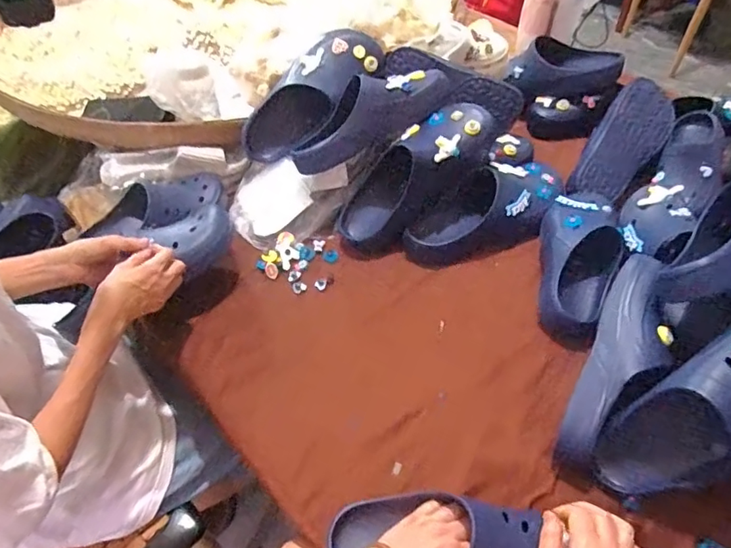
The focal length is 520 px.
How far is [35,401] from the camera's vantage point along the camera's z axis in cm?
62.2

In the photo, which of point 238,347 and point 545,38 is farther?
point 545,38

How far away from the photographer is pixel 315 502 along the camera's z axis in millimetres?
634

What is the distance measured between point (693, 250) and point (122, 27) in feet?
4.291

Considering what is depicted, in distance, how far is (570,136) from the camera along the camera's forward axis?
3.420ft

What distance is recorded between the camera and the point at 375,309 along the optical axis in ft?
2.651

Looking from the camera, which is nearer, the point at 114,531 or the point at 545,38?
the point at 114,531

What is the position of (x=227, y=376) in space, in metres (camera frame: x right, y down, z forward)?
(-0.196, 0.147, 0.744)

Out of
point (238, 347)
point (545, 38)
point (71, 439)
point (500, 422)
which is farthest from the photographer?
point (545, 38)

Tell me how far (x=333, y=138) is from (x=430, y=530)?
596mm

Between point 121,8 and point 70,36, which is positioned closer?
point 70,36

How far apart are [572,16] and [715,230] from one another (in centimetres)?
65.2

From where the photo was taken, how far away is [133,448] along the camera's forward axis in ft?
2.504

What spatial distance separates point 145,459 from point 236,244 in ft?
1.179

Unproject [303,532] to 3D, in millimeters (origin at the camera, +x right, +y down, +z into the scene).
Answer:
(-72, 300, 604)

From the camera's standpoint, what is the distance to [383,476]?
0.656m

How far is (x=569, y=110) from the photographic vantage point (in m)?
1.034

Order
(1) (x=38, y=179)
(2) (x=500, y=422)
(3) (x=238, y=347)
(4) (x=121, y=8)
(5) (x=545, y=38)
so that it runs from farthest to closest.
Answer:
(1) (x=38, y=179) → (4) (x=121, y=8) → (5) (x=545, y=38) → (3) (x=238, y=347) → (2) (x=500, y=422)

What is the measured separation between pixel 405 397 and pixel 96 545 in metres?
0.500

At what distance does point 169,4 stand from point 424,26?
2.359ft

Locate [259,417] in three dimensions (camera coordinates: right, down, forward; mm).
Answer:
(-144, 195, 709)

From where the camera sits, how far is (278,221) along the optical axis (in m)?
0.900

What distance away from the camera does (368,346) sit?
0.772 m
